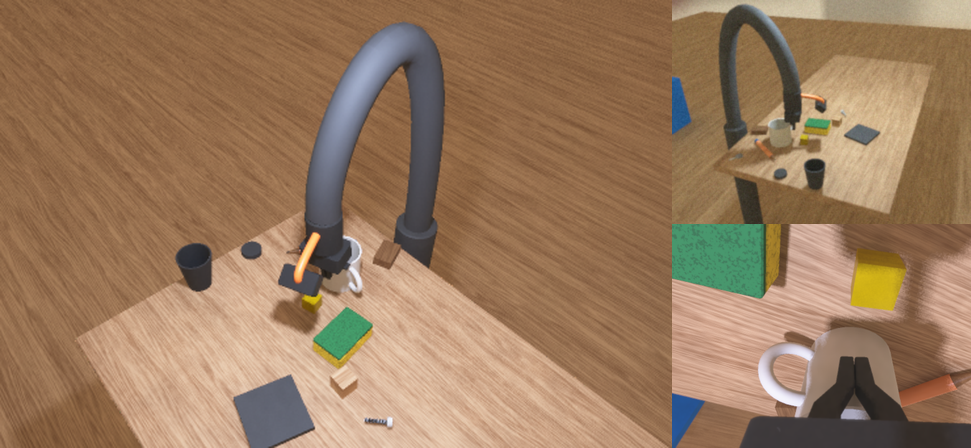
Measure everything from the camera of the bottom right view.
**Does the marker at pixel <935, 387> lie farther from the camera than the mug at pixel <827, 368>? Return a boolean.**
True

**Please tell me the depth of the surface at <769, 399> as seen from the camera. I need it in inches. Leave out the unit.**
10.3

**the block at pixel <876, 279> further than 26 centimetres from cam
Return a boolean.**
False

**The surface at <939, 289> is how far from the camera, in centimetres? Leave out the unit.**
14.2

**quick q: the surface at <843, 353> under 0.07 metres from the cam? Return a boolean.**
False

